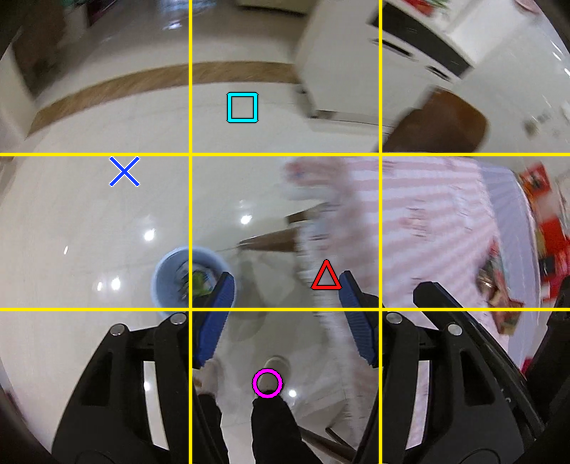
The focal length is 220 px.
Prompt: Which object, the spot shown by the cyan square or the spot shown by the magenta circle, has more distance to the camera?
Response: The spot shown by the cyan square

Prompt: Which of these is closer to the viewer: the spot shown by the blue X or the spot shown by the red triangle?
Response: The spot shown by the red triangle

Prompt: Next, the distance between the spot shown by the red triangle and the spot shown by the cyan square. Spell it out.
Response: One hundred ten centimetres

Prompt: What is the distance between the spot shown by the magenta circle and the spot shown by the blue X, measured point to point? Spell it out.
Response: One hundred eight centimetres

